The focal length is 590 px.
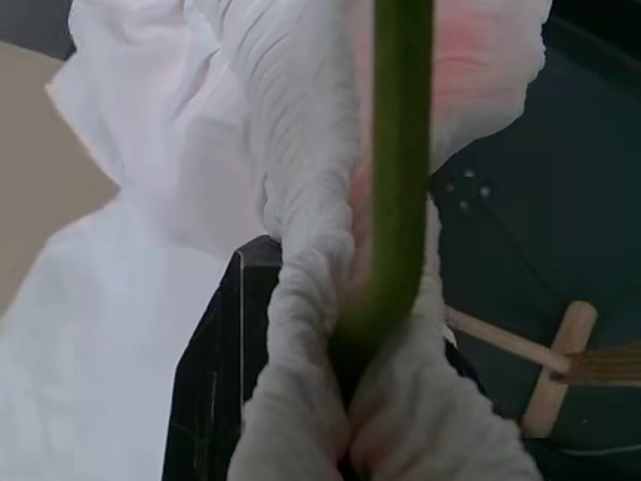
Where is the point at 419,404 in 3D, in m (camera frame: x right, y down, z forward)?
(0.014, 0.023, 0.086)

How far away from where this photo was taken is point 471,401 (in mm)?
86

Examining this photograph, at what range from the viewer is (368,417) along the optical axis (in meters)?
0.088

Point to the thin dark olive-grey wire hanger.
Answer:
(401, 107)

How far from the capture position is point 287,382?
0.275ft

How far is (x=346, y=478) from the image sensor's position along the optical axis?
8.5 cm

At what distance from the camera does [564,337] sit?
3.278 feet

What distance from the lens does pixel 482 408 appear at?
8.6 cm

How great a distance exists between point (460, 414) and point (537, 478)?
0.012 metres

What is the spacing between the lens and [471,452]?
82 millimetres

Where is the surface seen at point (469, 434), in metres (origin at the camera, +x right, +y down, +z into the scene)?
(0.020, 0.026, 0.083)

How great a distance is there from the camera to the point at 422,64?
87 mm
